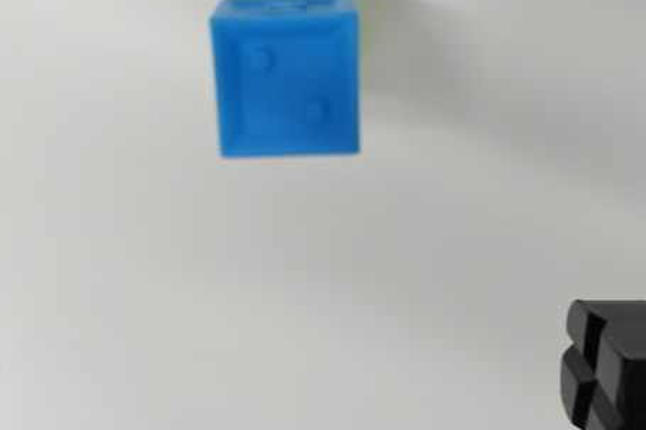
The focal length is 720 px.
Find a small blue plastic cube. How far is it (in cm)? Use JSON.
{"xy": [286, 51], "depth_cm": 26.0}
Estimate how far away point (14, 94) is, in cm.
37.3
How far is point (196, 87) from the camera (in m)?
0.37
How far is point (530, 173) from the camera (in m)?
0.38
